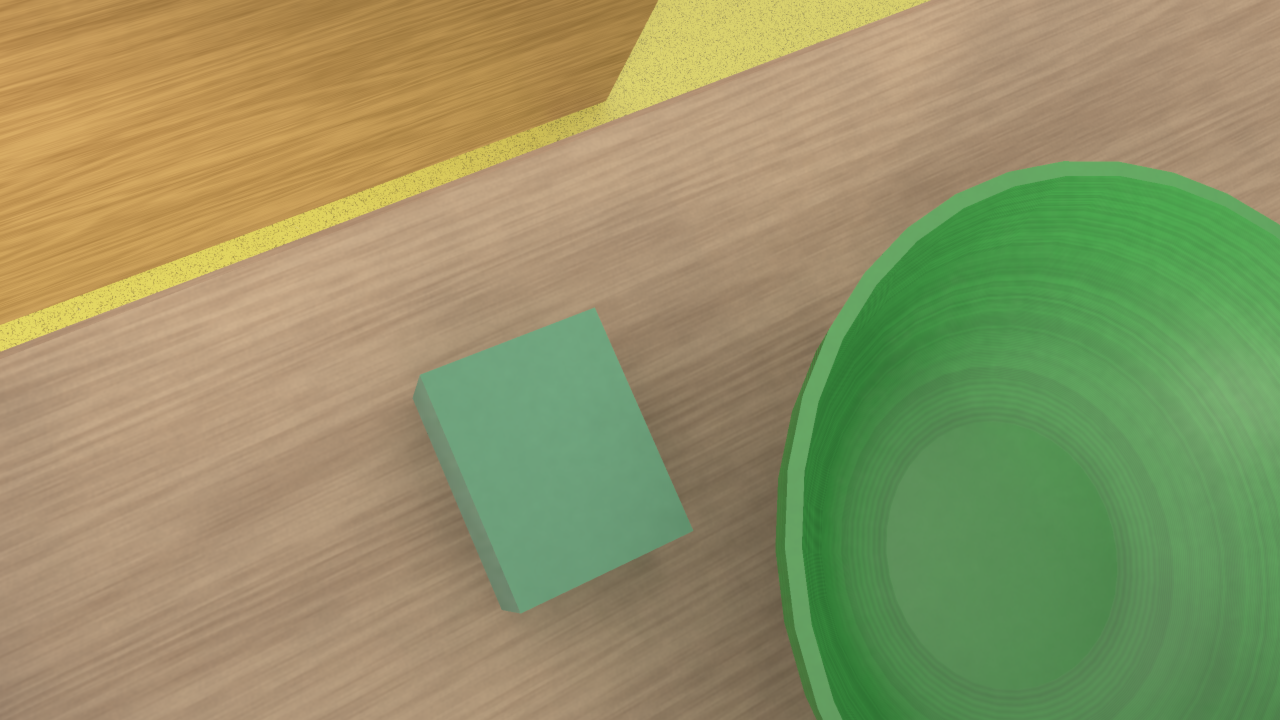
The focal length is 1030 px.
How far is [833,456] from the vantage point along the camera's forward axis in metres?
0.216

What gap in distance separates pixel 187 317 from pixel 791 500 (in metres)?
0.122

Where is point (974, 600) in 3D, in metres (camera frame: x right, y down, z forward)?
(0.074, 0.053, 0.229)

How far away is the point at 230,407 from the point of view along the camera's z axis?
0.201 meters

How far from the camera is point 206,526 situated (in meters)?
0.195

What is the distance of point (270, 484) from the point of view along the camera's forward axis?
0.200 metres

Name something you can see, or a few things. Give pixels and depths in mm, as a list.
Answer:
- block (549, 460): 189 mm

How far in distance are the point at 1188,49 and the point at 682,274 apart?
165 millimetres

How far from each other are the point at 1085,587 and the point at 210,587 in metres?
0.188

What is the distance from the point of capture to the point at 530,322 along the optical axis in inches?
8.65

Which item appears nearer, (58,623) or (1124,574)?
(58,623)

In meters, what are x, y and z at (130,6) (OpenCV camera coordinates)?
(-0.312, -0.217, 0.633)

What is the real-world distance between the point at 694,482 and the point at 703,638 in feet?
0.107

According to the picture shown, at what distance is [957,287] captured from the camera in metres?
0.221

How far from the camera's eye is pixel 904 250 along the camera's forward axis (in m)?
0.186

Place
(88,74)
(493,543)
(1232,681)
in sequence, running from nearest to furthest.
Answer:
(493,543)
(1232,681)
(88,74)

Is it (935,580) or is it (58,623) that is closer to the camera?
(58,623)

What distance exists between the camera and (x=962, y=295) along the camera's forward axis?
0.224 meters
